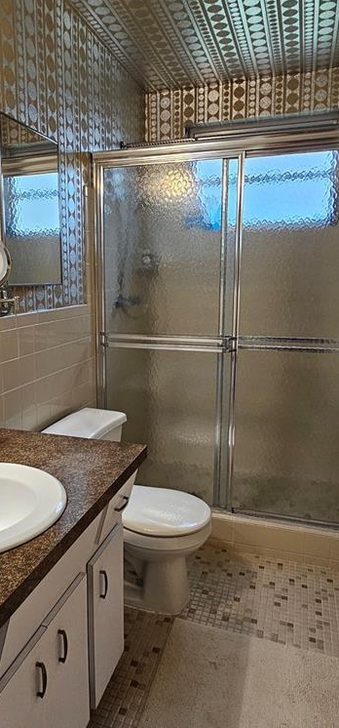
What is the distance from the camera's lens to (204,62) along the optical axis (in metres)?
2.53

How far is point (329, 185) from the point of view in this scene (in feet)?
7.15

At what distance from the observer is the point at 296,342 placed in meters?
2.33

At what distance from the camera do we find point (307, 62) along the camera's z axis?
2.57 meters

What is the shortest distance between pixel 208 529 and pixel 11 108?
1779 millimetres

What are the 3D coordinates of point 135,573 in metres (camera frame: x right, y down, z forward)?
(-0.15, 0.91, 2.07)

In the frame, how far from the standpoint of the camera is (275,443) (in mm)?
2463

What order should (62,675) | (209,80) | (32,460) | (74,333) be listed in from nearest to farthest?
(62,675) → (32,460) → (74,333) → (209,80)

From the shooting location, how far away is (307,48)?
2399mm

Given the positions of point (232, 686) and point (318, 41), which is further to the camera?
point (318, 41)

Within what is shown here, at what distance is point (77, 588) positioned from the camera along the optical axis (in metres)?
1.18

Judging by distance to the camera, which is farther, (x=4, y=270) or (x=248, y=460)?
(x=248, y=460)

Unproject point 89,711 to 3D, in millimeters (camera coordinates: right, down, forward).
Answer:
(-229, 969, 1325)

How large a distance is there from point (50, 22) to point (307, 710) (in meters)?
2.69

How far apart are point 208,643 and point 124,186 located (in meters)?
2.12

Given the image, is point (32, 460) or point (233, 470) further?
point (233, 470)

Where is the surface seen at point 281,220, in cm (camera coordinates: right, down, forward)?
(52, -68, 226)

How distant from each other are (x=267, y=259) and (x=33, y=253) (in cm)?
112

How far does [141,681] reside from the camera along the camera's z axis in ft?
5.42

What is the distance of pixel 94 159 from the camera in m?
2.38

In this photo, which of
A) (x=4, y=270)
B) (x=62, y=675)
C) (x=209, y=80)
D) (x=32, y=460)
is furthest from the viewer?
(x=209, y=80)

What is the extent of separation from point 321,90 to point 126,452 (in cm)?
242

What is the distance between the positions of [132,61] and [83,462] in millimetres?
2249
